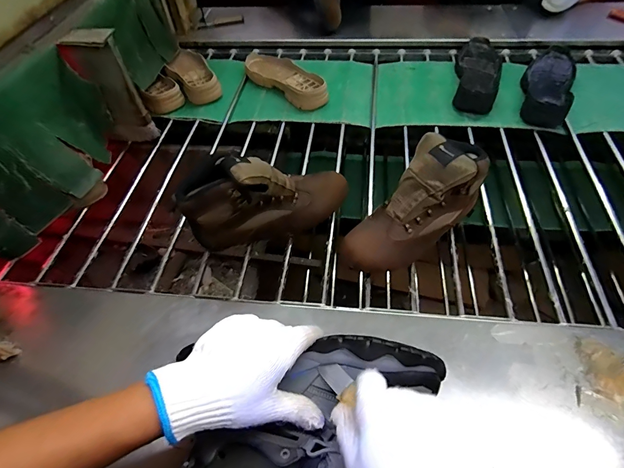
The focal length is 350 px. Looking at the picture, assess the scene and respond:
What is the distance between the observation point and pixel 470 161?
501 millimetres

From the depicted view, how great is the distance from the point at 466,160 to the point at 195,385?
441 mm

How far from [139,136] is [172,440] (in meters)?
0.673

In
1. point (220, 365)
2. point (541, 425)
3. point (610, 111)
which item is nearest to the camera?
point (220, 365)

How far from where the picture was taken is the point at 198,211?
0.537 metres

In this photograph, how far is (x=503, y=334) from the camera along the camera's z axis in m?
0.477

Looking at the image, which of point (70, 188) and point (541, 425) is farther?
point (70, 188)

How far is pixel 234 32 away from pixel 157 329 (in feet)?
3.079

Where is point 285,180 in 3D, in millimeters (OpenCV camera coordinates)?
(-44, -88, 583)

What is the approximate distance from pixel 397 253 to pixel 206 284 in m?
0.489

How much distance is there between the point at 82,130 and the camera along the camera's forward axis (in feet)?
2.193

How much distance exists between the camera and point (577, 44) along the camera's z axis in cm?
94.7

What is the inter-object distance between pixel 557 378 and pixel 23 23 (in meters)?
0.942

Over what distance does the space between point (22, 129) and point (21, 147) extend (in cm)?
2.8

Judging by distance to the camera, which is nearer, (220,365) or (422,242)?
(220,365)

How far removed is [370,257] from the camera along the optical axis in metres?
0.546

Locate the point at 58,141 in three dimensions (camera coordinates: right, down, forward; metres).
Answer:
(-0.444, -0.161, 0.619)

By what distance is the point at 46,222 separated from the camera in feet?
2.035

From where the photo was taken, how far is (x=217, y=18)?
1.097 m

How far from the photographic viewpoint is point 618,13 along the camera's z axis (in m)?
0.985

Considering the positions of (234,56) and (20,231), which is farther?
(234,56)

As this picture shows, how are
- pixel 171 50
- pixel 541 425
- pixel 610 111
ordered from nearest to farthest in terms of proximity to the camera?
pixel 541 425 → pixel 610 111 → pixel 171 50

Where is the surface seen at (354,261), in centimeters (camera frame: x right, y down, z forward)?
(6.6, 4.1, 54.2)
